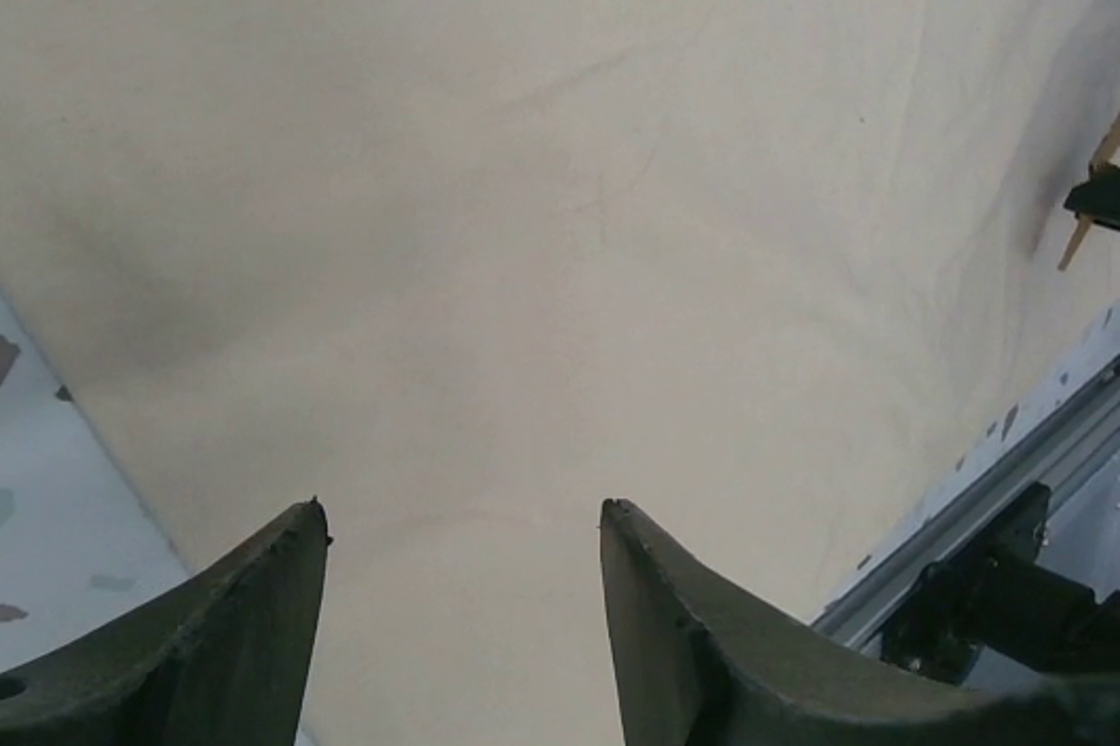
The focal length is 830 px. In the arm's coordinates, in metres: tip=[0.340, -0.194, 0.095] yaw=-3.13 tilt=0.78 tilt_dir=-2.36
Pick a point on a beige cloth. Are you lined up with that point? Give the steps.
Beige cloth: at (457, 199)
Spot straight below the gripper: (290, 384)
Error right in the picture ≈ 0.050 m
Error up in the picture ≈ 0.042 m
Picture right, in the arm's axes = (cos(yaw), sin(yaw)) = (cos(-3.13), sin(-3.13)) = (-1.000, -0.012)
Picture up, in the arm's axes = (-sin(yaw), cos(yaw)) = (0.012, -1.000)
Move = error right * picture right + error up * picture up = 0.050 * (-1.000, -0.012) + 0.042 * (0.012, -1.000) = (-0.049, -0.043) m
New position = tip + move = (0.340, -0.194) + (-0.049, -0.043) = (0.291, -0.237) m
Distance to move = sqrt((-0.049)^2 + (-0.043)^2) = 0.065 m
Lined up (within 0.02 m)? 0.065 >= 0.02, so no
